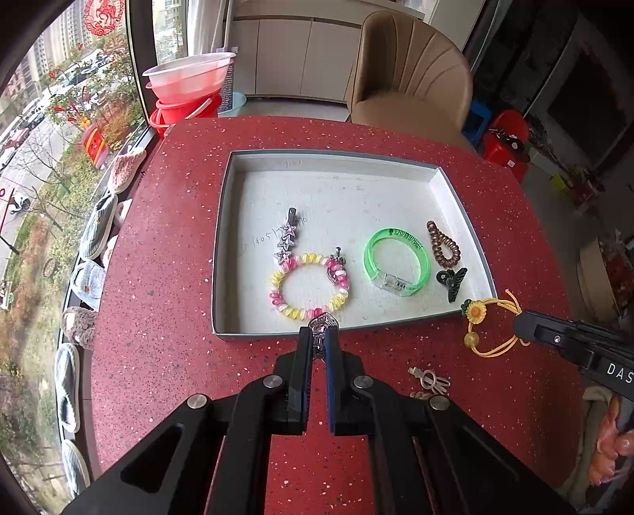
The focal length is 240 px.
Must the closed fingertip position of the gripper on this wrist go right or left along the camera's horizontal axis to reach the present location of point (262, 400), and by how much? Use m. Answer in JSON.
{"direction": "left", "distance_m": 0.018}

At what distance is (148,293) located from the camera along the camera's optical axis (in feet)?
0.67

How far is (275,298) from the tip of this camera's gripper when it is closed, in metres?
0.10

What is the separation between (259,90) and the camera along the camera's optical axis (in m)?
1.23

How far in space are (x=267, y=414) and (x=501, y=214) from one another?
48.7 cm

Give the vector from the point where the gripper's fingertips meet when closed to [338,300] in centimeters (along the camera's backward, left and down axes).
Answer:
(-8.9, -1.7, -0.8)

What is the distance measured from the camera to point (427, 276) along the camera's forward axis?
244 millimetres

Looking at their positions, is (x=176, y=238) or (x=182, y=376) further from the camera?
(x=176, y=238)

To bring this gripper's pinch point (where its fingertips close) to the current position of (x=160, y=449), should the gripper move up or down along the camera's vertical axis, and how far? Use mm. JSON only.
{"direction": "down", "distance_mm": 17}

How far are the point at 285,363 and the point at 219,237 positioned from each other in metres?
0.15

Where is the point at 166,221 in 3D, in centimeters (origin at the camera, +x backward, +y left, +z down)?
(-24.1, 18.0, -5.8)

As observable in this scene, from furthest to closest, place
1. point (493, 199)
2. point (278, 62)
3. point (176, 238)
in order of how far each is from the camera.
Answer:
1. point (278, 62)
2. point (493, 199)
3. point (176, 238)

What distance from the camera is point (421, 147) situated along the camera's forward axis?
0.39m

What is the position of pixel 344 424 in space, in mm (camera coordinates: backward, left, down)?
(-65, -8, 48)

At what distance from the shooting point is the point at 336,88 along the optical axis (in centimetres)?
125.3

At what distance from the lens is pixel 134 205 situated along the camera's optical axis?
0.787 ft

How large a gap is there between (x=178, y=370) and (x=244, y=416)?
0.16 meters

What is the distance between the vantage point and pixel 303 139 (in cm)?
34.0

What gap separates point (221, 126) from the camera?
333 millimetres

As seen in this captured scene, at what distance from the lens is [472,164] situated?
1.357 feet

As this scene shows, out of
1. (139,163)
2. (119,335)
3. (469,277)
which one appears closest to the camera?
(119,335)

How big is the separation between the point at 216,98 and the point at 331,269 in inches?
39.35

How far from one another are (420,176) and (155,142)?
1148 millimetres

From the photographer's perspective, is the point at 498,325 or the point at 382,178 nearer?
the point at 498,325

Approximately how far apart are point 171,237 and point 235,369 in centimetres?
15.8

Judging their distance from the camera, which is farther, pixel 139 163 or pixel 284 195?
pixel 139 163

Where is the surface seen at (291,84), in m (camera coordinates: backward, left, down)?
(-1.215, 0.179, -1.176)
